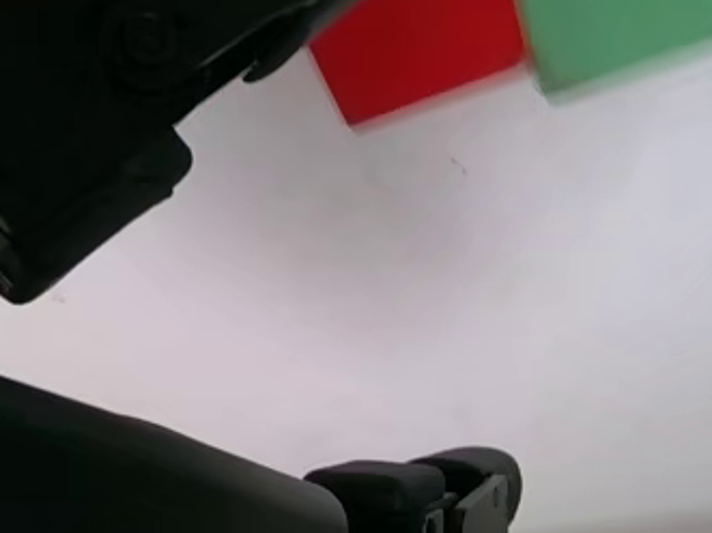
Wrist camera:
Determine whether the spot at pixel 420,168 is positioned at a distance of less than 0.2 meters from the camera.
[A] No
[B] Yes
A
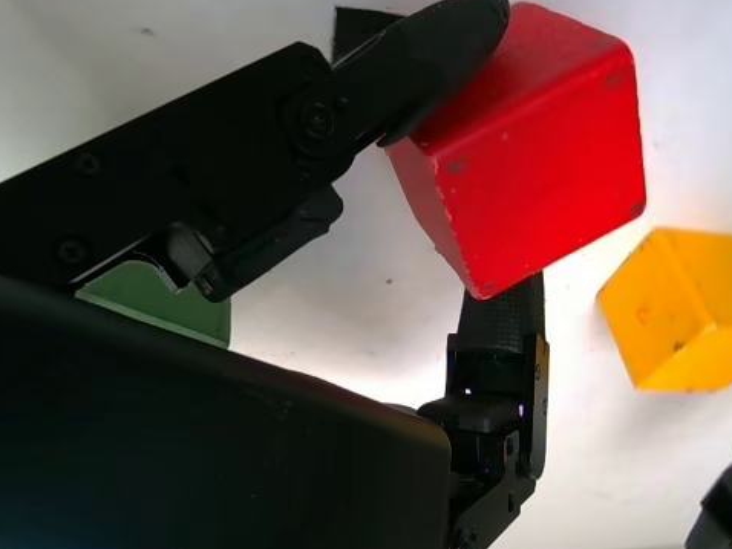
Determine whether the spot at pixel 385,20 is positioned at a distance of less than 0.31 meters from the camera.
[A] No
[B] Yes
B
